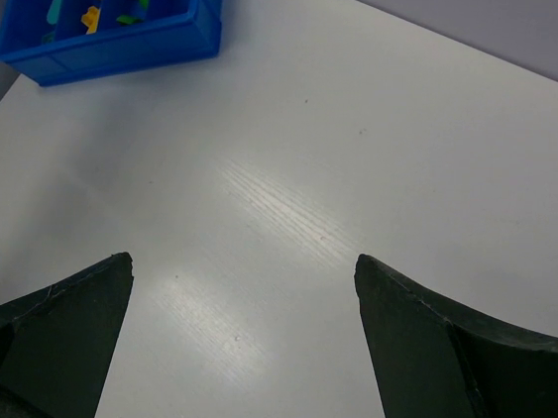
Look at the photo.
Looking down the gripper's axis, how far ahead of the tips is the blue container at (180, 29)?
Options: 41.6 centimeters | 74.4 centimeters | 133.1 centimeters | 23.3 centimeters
41.6 centimeters
